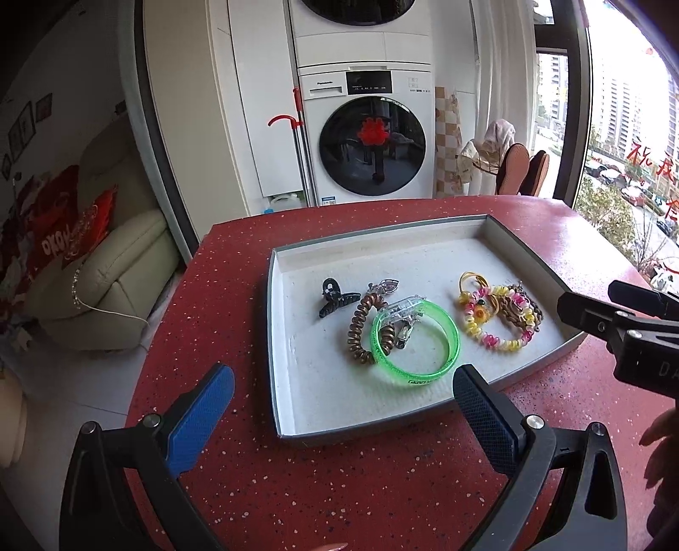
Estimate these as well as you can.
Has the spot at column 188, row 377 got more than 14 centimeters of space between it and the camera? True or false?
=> True.
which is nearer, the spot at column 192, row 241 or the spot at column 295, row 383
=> The spot at column 295, row 383.
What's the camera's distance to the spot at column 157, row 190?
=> About 80.1 centimeters.
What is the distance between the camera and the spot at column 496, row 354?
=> About 19.4 centimeters.
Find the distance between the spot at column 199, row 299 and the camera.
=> About 29.5 centimeters.
